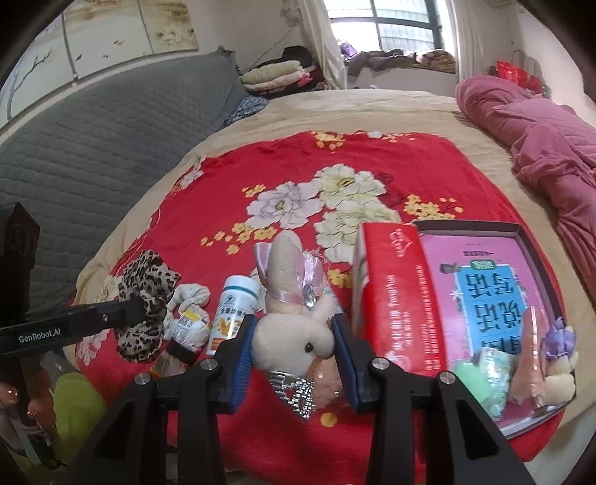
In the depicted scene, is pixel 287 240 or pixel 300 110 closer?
pixel 287 240

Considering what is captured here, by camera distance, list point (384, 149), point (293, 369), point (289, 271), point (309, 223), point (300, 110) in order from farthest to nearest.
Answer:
point (300, 110)
point (384, 149)
point (309, 223)
point (289, 271)
point (293, 369)

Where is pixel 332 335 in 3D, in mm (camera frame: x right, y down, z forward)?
(18, 37, 108)

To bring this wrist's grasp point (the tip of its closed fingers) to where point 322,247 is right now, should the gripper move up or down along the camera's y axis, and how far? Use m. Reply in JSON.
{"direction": "up", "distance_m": 0.056}

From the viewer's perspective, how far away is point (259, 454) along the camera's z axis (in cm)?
16.2

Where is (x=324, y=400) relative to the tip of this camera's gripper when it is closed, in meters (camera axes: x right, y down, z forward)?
(0.024, 0.086, 0.044)

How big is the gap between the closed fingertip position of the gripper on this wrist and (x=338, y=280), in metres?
0.172

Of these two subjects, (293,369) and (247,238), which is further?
(247,238)

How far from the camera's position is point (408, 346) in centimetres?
14.7

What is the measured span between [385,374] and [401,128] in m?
0.832

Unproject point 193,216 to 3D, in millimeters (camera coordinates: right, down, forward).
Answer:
(-236, -103, 484)

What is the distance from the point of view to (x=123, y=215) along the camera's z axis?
62.4 cm

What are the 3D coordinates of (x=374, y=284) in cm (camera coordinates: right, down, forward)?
(6.8, 2.0, 18.7)

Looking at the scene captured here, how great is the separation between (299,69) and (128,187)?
160.6cm

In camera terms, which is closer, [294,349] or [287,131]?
[294,349]

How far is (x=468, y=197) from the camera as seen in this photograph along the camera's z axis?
13.66 inches

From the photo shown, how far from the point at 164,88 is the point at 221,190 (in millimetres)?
821

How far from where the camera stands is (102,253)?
0.485 meters

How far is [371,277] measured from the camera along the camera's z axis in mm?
192

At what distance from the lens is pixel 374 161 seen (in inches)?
18.96

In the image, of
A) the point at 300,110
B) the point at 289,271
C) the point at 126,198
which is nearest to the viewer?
the point at 289,271

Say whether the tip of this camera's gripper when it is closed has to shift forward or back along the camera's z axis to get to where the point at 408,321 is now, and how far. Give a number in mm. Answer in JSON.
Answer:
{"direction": "forward", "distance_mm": 30}

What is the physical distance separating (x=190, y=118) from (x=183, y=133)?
124 mm

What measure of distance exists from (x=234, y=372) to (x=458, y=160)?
634 millimetres

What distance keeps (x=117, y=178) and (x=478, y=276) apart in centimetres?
100.6

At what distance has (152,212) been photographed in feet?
1.879

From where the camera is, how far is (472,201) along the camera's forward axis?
0.340 metres
